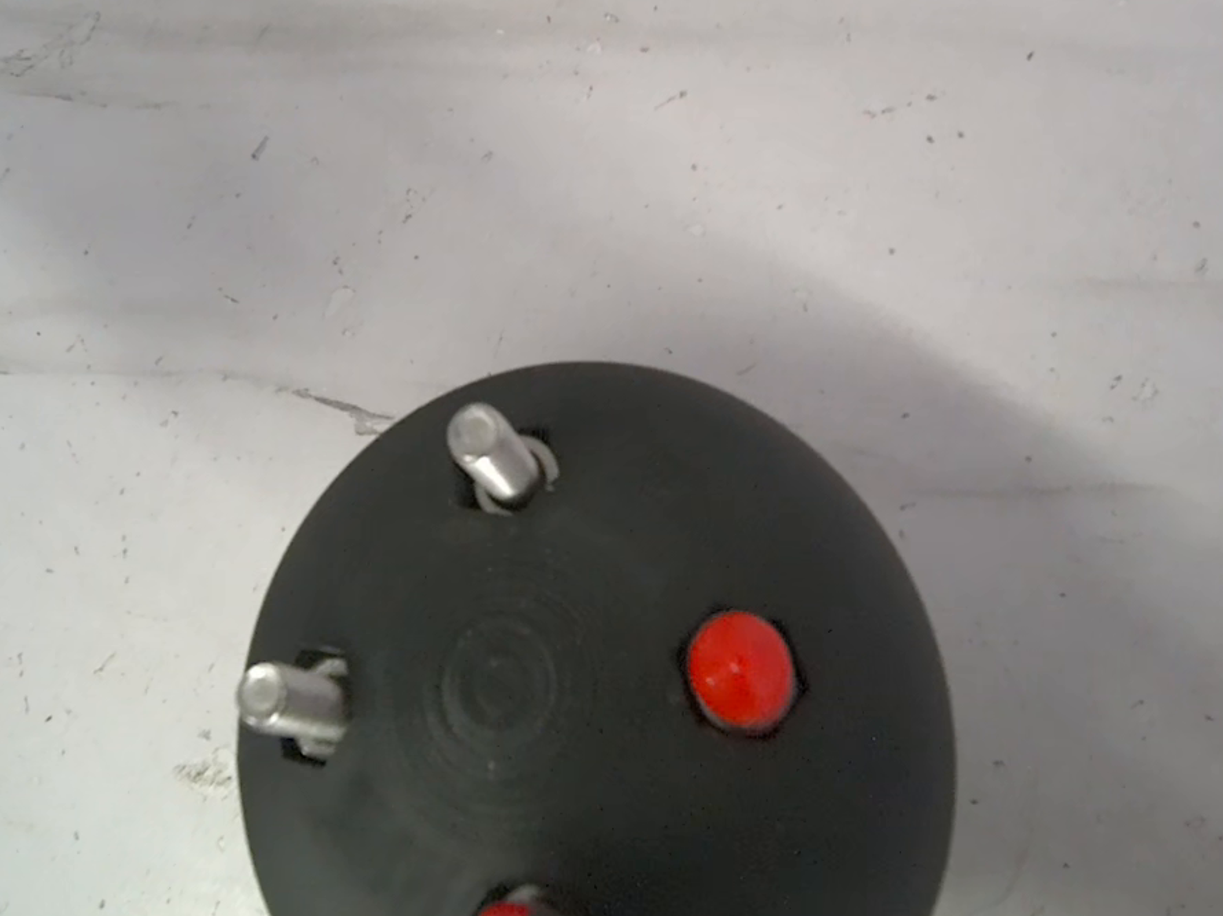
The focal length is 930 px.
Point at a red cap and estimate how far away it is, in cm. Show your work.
Pixel: (739, 655)
Endpoints: (703, 711), (780, 634)
Span in the image = √((780 − 703)² + (711 − 634)²) = 109 px
Physical span ≈ 1.2 cm
Distance = focal length × physical span ÷ span in the image = 930 × 1.2 ÷ 109 = 10.2 cm
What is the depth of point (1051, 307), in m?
0.227
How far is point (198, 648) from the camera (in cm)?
25.7
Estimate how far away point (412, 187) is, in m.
0.287
